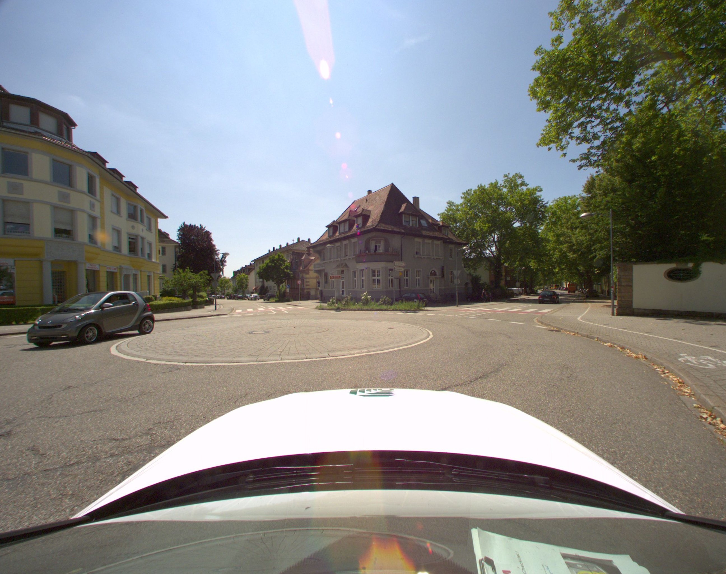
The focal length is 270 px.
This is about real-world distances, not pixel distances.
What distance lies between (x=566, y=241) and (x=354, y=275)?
70.8 ft

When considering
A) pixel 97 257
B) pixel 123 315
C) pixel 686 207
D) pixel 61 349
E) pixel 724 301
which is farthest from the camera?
pixel 97 257

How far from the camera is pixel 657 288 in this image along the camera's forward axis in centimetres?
1373

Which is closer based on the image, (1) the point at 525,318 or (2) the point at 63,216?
(1) the point at 525,318

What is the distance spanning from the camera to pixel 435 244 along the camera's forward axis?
35986 mm

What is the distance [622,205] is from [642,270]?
4187 mm

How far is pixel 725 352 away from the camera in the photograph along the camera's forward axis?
19.8 feet

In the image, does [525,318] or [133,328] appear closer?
[133,328]

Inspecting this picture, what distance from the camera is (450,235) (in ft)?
137

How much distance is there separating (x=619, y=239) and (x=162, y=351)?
22.5 metres

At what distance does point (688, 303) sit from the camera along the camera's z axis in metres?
12.9

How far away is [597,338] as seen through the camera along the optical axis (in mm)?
8250

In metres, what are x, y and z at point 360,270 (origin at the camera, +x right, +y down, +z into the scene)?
(-0.93, -1.64, 31.12)

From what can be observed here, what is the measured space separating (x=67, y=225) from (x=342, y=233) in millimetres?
24959

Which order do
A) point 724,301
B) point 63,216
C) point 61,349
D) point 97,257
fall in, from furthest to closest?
point 97,257, point 63,216, point 724,301, point 61,349

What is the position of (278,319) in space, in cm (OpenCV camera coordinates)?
(-480, 183, 1455)

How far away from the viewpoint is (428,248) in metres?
35.0

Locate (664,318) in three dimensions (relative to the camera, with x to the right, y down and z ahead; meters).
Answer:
(13.81, 1.53, 12.66)

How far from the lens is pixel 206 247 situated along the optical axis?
4616 centimetres

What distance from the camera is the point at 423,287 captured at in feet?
112

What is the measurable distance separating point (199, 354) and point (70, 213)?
21.4 m

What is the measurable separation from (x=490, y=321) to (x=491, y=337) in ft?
15.1
